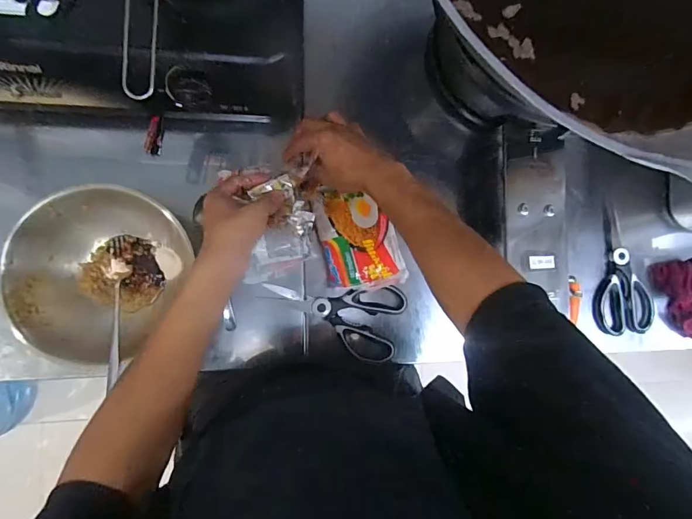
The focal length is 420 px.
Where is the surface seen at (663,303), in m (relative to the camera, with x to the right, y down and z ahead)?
(0.466, 0.064, 0.610)

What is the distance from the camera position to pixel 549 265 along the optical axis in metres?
0.507

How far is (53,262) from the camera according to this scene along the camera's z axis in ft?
1.593

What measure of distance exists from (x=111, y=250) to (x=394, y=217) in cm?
35.4

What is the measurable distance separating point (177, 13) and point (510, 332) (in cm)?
51.6

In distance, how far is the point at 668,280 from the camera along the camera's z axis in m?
0.625

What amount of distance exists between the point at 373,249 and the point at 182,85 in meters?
0.296

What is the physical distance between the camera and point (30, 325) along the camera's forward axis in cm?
45.0

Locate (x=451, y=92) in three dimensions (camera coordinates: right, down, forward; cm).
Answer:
(15.0, -23.9, 59.3)

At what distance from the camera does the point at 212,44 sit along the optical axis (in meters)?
0.522

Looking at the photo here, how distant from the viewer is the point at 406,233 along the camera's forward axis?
1.400 feet

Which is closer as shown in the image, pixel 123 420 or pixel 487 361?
pixel 123 420

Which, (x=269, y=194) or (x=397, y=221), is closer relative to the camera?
(x=397, y=221)

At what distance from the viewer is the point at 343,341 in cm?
54.4

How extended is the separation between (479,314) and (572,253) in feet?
1.129

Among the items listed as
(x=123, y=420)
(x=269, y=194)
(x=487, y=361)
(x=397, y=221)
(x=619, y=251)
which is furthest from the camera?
(x=619, y=251)

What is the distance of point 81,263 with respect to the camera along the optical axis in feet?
1.672

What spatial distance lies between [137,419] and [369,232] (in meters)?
0.326

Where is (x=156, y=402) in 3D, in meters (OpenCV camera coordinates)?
(-0.154, 0.116, 0.338)

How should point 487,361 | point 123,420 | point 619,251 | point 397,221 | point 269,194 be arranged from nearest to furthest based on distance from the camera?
point 123,420
point 487,361
point 397,221
point 269,194
point 619,251

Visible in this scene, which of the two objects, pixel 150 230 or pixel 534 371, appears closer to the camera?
pixel 534 371

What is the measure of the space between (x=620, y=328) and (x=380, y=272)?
37.0cm

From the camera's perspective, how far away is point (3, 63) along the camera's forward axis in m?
0.447
